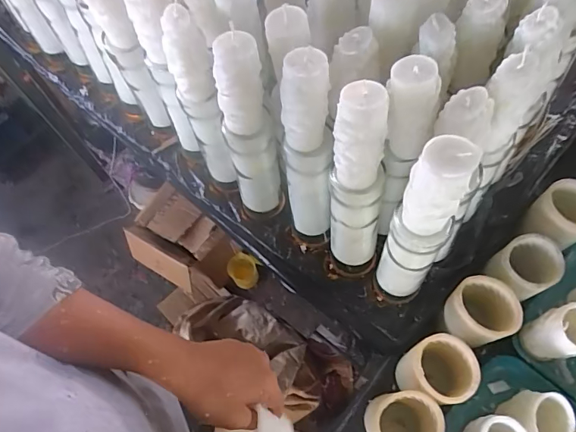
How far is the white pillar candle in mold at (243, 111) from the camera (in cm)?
58.5
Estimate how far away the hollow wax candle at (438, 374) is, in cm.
61.3
